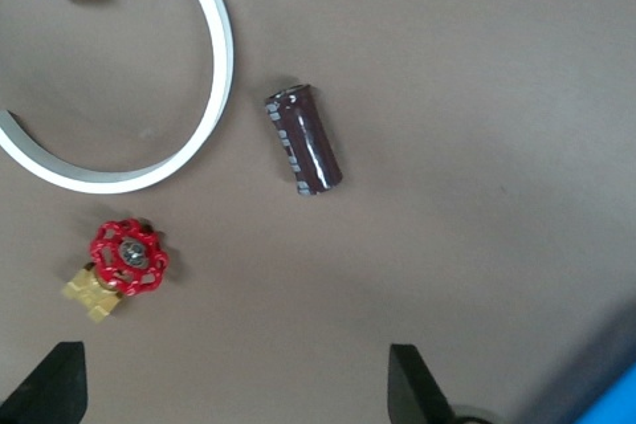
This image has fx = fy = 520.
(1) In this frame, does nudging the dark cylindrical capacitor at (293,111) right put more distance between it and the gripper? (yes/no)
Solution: yes
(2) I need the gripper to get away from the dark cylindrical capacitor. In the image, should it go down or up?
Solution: down
